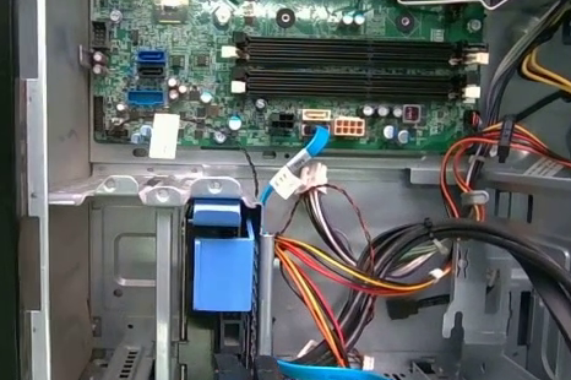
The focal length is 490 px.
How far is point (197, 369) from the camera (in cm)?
17.8
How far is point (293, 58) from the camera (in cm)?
29.5
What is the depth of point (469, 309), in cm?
27.3
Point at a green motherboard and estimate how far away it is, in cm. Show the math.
Location: (246, 20)
Edges: (92, 15), (482, 20)
Apparent size = sqrt((482 - 92)**2 + (20 - 15)**2) = 390 px
Physical size ~ 24.2 cm
Depth = focal length * physical size / apparent size = 490 * 24.2 / 390 = 30.4 cm
